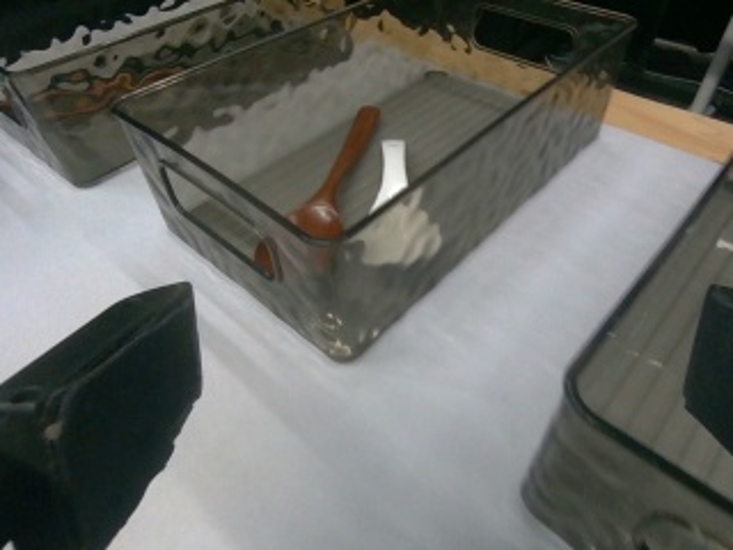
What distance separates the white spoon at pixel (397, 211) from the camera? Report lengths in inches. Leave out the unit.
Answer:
7.3
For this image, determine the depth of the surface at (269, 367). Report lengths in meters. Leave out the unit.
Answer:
0.224
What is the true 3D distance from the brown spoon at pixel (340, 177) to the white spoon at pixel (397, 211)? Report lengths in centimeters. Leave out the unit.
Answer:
12.0
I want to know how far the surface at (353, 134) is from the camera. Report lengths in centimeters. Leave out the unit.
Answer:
33.0
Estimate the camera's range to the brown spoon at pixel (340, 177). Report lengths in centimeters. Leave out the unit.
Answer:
29.7
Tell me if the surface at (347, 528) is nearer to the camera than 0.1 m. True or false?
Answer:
false
